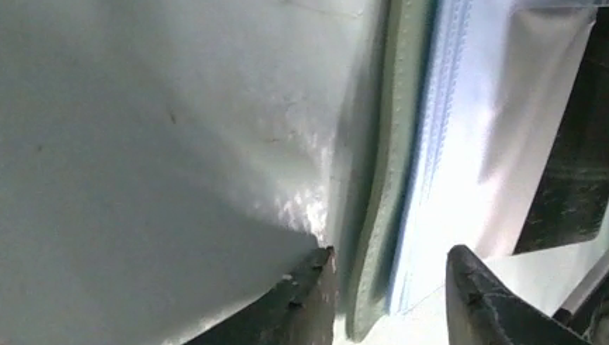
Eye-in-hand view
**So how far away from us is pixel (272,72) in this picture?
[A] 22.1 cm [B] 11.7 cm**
B

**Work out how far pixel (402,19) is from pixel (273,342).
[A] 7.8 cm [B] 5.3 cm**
A

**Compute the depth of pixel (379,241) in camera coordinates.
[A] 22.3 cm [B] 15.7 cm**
B

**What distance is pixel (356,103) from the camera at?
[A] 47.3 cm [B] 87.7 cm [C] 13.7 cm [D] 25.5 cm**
C

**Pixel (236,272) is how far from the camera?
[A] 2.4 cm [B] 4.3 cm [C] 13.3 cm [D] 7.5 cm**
C

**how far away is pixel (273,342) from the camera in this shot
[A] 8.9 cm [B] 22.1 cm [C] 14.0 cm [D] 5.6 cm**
A

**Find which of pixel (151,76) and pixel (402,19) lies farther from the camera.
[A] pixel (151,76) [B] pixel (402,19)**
B

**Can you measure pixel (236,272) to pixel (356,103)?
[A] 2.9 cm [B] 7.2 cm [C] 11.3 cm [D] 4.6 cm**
D

